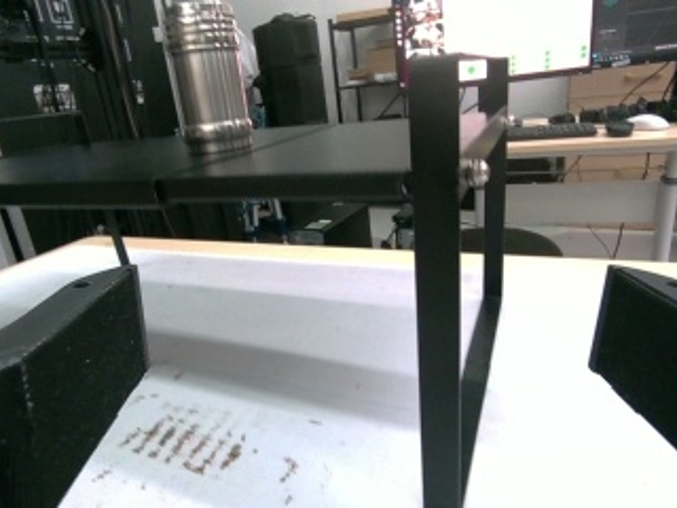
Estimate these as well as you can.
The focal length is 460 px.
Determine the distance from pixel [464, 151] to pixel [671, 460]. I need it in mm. 176
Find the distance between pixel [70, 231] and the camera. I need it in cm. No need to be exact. 187
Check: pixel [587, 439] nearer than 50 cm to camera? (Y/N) Y
